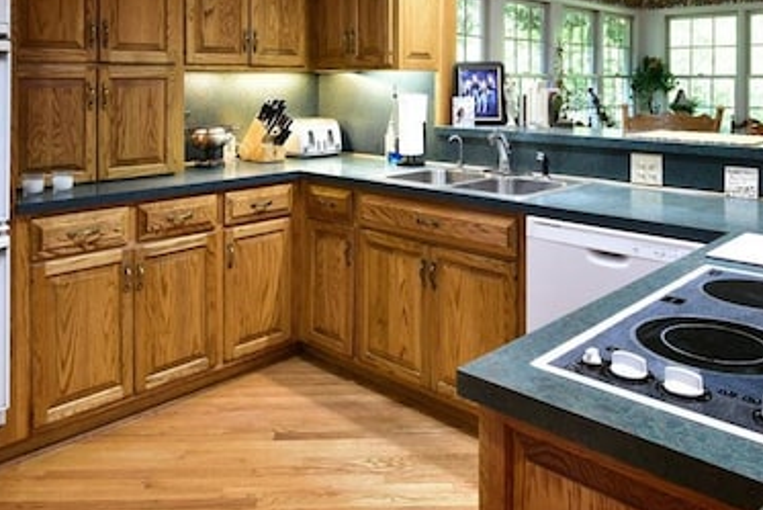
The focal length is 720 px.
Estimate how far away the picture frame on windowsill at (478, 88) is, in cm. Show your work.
Endpoints: (480, 61), (480, 125)
Physical size ≈ 31.4 cm
Size in pixels = 125 - 61 = 64 px
Depth = focal length · physical size / size in pixels = 720 · 31.4 / 64 = 353.2 cm
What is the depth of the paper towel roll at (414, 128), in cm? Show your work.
Endpoints: (412, 92), (412, 157)
Physical size ≈ 31.2 cm
Size in pixels = 157 - 92 = 65 px
Depth = focal length · physical size / size in pixels = 720 · 31.2 / 65 = 345.6 cm
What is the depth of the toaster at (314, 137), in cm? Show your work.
Endpoints: (284, 145), (342, 145)
Physical size ≈ 31.3 cm
Size in pixels = 342 - 284 = 58 px
Depth = focal length · physical size / size in pixels = 720 · 31.3 / 58 = 388.6 cm
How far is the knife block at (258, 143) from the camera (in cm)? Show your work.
Endpoints: (237, 150), (286, 150)
Physical size ≈ 24.9 cm
Size in pixels = 286 - 237 = 49 px
Depth = focal length · physical size / size in pixels = 720 · 24.9 / 49 = 365.9 cm
